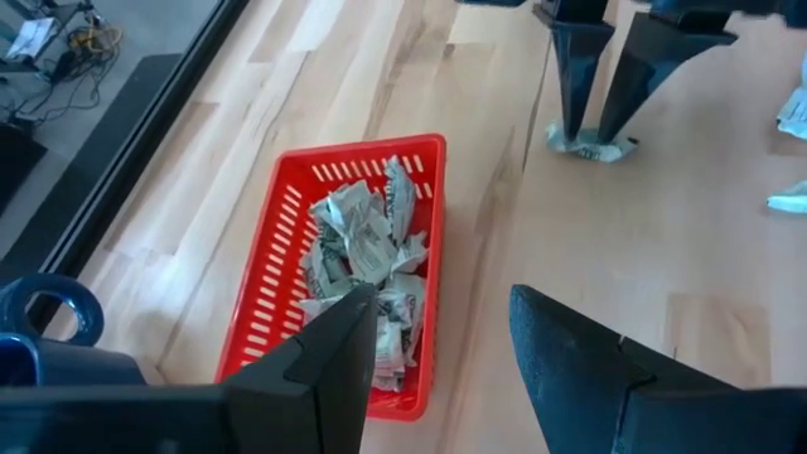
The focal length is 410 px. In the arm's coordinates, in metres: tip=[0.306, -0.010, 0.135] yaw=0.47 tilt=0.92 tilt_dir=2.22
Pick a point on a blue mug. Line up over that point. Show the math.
Blue mug: pixel (40, 361)
Going straight down, the gripper lands at: (484, 391)
Offset right in the image ≈ -0.222 m
Offset up in the image ≈ 0.012 m
Image right, in the arm's axes = (cos(yaw), sin(yaw)) = (cos(0.47), sin(0.47)) = (0.892, 0.453)
Image up, in the arm's axes = (-sin(yaw), cos(yaw)) = (-0.453, 0.892)
Move = offset right × image right + offset up × image up = -0.222 × (0.892, 0.453) + 0.012 × (-0.453, 0.892) = (-0.203, -0.090) m
Goal = tip + move = (0.306, -0.010) + (-0.203, -0.090) = (0.103, -0.100) m
Length of the move = √((-0.203)² + (-0.090)²) = 0.222 m
Lined up to begin with (within 0.02 m)? 0.222 ≥ 0.02, so no
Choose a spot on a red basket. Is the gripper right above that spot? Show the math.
Red basket: pixel (315, 169)
Going straight down, the gripper lands at: (484, 391)
Offset right in the image ≈ -0.093 m
Offset up in the image ≈ 0.136 m
Image right, in the arm's axes = (cos(yaw), sin(yaw)) = (cos(0.47), sin(0.47)) = (0.892, 0.453)
Image up, in the arm's axes = (-sin(yaw), cos(yaw)) = (-0.453, 0.892)
Move = offset right × image right + offset up × image up = -0.093 × (0.892, 0.453) + 0.136 × (-0.453, 0.892) = (-0.145, 0.079) m
Goal = tip + move = (0.306, -0.010) + (-0.145, 0.079) = (0.161, 0.069) m
Length of the move = √((-0.145)² + 0.079²) = 0.165 m
Lined up (within 0.02 m)? 0.165 ≥ 0.02, so no
